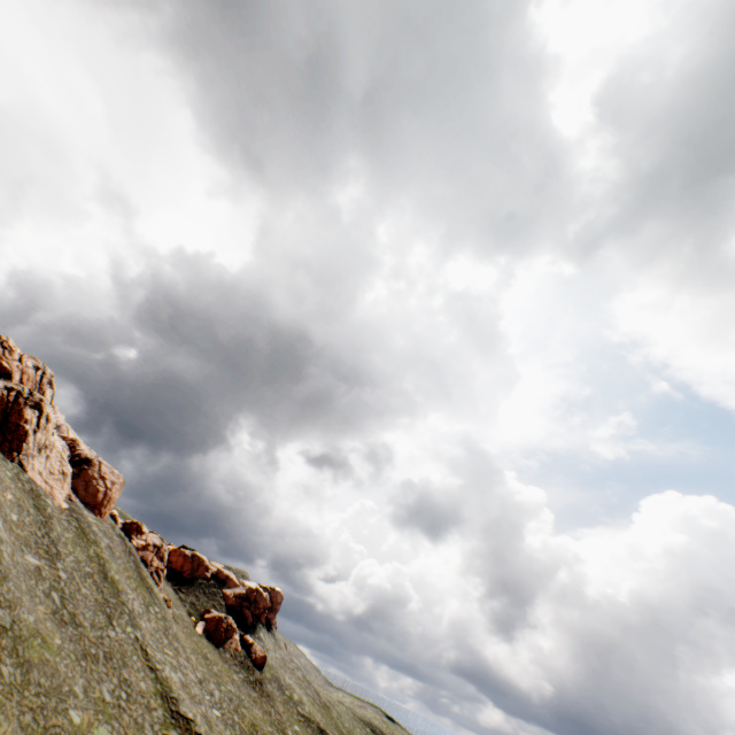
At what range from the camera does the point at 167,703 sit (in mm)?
32188

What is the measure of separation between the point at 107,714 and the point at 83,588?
11.7 m

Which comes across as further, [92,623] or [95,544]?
[95,544]

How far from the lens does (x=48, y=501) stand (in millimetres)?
39188

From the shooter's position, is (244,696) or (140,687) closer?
(140,687)

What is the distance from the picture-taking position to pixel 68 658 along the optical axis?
2631cm

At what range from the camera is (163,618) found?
147 ft

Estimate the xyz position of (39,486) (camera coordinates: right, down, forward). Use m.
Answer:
(-35.35, 12.82, 39.62)

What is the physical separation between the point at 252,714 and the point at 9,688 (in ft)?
129

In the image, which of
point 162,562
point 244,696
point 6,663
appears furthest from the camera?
point 162,562

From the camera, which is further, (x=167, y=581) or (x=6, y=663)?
(x=167, y=581)

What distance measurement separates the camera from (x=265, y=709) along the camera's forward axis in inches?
2062

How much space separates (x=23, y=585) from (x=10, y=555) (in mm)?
2381

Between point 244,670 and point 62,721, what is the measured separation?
42.2 metres

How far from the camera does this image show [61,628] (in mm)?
27953

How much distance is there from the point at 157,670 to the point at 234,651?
28910 mm

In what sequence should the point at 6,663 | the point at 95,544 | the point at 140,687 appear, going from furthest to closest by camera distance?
the point at 95,544 > the point at 140,687 > the point at 6,663

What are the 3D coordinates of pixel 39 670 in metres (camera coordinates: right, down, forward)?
(-20.52, 18.94, 23.00)

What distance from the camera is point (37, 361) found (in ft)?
205

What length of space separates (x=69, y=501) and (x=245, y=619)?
40.0 metres

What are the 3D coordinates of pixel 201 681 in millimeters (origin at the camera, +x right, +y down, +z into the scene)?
(-19939, 37740, 44156)

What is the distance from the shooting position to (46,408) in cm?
4362

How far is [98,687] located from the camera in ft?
89.2
